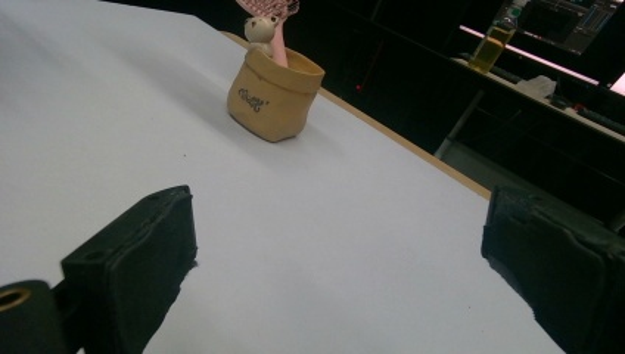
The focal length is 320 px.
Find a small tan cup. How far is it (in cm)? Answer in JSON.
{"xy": [271, 93], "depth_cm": 29.7}
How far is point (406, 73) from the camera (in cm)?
170.2
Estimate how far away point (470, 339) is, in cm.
20.5
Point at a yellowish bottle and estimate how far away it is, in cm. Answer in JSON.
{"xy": [501, 30], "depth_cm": 109.7}
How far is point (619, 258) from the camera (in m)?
0.06
